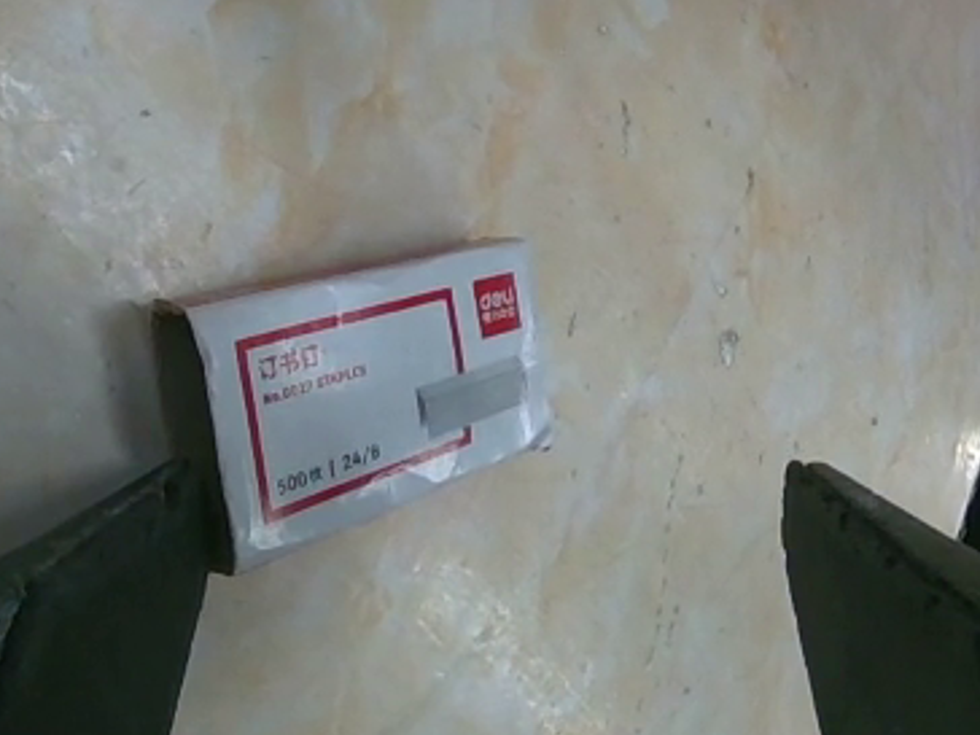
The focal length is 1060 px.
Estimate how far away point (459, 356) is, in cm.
17.7
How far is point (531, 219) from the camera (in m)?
0.207
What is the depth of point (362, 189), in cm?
17.6
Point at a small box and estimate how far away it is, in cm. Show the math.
Location: (362, 389)
Edges: (337, 276), (382, 509)
Size in the image = sqrt((382 - 337)^2 + (509 - 276)^2) = 237 px
Actual size: about 3.7 cm
Depth = focal length * actual size / size in the image = 1060 * 3.7 / 237 = 16.5 cm
